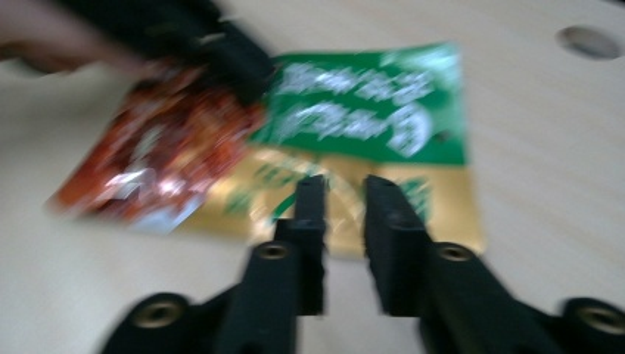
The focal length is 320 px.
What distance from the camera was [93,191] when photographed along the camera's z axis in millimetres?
181

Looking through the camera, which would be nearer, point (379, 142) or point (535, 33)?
point (379, 142)

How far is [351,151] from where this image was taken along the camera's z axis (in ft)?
0.651

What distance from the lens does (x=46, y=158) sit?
20.5cm

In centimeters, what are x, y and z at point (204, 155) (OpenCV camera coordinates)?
(-6.5, -1.3, 19.3)

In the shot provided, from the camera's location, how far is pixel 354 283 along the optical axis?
0.158 meters

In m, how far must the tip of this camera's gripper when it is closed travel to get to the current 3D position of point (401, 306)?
0.045

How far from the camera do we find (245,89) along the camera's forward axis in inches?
7.39

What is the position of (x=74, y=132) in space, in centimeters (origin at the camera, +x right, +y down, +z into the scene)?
(-16.3, -3.1, 21.8)

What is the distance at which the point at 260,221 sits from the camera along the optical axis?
176mm

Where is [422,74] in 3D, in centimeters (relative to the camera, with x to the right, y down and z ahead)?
(7.8, -7.3, 22.7)

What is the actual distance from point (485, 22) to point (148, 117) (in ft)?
0.953

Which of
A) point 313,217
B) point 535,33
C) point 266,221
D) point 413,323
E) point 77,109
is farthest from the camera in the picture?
point 535,33

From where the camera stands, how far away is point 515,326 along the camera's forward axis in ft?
0.160

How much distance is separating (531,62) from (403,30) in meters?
0.105

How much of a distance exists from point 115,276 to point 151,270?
18 mm

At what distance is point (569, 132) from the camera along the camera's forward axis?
21.2cm

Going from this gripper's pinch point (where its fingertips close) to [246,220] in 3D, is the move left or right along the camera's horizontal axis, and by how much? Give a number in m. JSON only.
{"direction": "left", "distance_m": 0.045}

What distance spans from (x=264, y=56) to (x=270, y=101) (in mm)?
30

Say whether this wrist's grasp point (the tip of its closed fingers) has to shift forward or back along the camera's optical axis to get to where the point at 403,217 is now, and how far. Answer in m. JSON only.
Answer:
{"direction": "back", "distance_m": 0.035}

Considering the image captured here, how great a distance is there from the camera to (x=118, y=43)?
13.6cm

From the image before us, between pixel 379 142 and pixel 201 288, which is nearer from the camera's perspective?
pixel 201 288

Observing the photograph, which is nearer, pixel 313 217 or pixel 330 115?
pixel 313 217

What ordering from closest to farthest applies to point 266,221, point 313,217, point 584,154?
point 313,217 < point 266,221 < point 584,154

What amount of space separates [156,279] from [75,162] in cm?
10.4

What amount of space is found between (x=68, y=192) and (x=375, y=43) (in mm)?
244

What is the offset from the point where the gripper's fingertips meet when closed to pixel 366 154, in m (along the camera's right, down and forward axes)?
(0.024, -0.021, 0.085)
